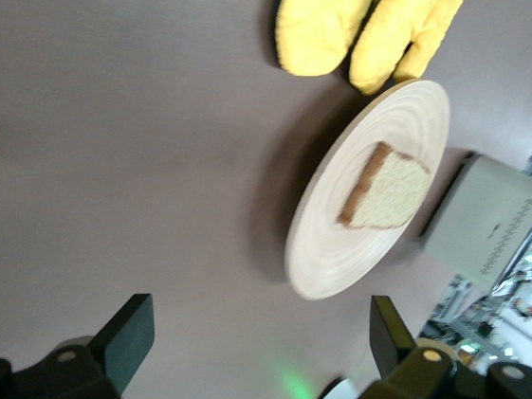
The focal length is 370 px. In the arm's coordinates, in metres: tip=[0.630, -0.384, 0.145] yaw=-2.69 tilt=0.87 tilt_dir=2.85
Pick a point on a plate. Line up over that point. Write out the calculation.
Plate: pixel (329, 256)
Spot straight below the gripper: (128, 174)
Error right in the image: about 0.197 m
Error up in the image: about -0.213 m
Image right, in the arm's axes = (cos(yaw), sin(yaw)) = (cos(-2.69), sin(-2.69)) = (-0.900, -0.436)
Image up, in the arm's axes = (-sin(yaw), cos(yaw)) = (0.436, -0.900)
Move = error right * image right + error up * image up = 0.197 * (-0.900, -0.436) + (-0.213) * (0.436, -0.900) = (-0.270, 0.106) m
Target = tip + move = (0.630, -0.384) + (-0.270, 0.106) = (0.360, -0.278) m
Length of the move = sqrt((-0.270)^2 + 0.106^2) = 0.290 m
Lined up before the move (within 0.02 m)? 0.290 >= 0.02, so no
